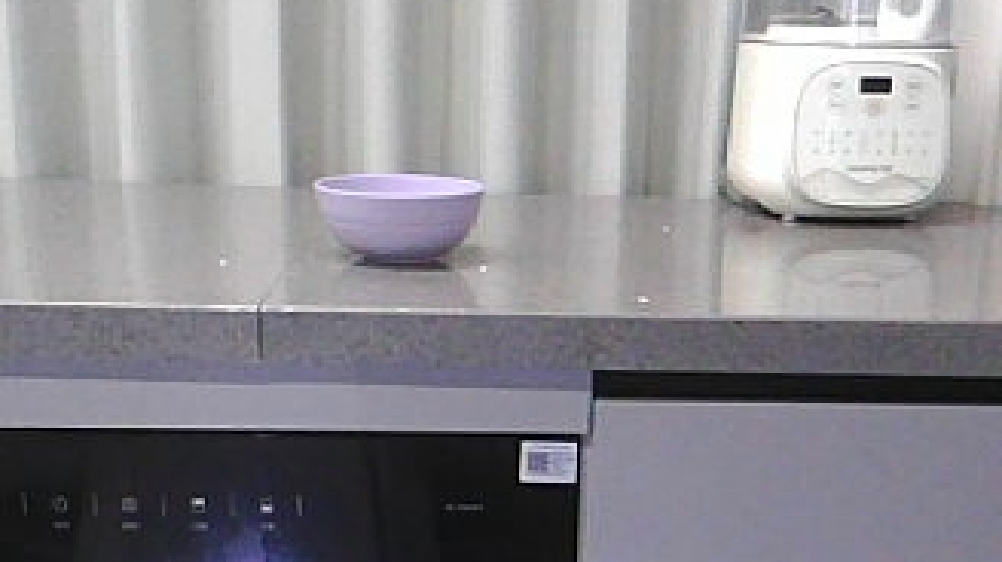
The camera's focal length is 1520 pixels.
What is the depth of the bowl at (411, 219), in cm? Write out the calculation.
True size ≈ 11.8 cm
Endpoints: (325, 219), (475, 219)
Size in the image = 475 - 325 = 150 px
Depth = focal length × true size / size in the image = 1520 × 11.8 / 150 = 119.6 cm
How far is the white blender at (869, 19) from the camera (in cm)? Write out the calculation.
True size ≈ 20.7 cm
Endpoints: (742, 13), (947, 23)
Size in the image = √((947 - 742)² + (23 - 13)²) = 205 px
Depth = focal length × true size / size in the image = 1520 × 20.7 / 205 = 153.5 cm
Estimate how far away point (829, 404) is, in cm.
106.2
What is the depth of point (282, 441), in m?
1.057
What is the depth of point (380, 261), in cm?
121.3
